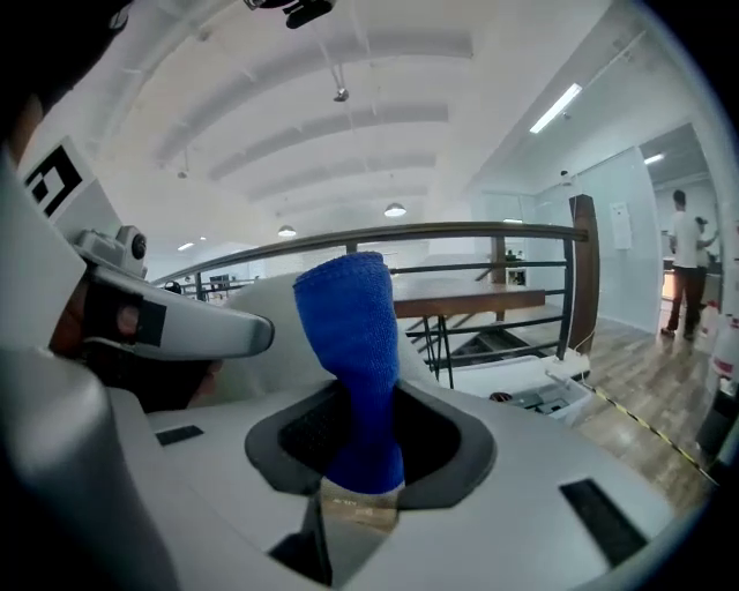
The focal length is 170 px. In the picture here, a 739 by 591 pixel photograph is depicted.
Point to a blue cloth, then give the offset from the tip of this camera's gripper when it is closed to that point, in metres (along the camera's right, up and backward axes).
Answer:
[349,346], offset (-0.005, 0.025, 0.018)

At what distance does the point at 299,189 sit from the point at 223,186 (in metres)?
2.150

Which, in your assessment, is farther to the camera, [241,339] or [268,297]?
[268,297]

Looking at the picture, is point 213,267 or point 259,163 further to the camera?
point 259,163

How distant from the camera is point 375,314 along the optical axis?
92mm

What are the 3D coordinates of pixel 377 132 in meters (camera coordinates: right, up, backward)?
(0.119, 3.386, -2.896)

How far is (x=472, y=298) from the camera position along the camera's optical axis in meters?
0.236

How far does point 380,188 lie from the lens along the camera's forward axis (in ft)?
15.700

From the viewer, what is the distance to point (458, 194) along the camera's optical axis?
3068 mm

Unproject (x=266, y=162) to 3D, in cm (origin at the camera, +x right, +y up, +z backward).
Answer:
(-245.0, 307.1, -314.9)

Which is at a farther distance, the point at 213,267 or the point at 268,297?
the point at 213,267

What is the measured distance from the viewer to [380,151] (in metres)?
3.488

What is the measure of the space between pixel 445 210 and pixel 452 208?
53.6 cm

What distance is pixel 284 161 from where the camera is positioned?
329.6 centimetres

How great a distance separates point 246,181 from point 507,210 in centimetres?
636.2

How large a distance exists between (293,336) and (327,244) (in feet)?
2.614

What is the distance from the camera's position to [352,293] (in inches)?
3.57

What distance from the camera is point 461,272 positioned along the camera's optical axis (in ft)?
7.156
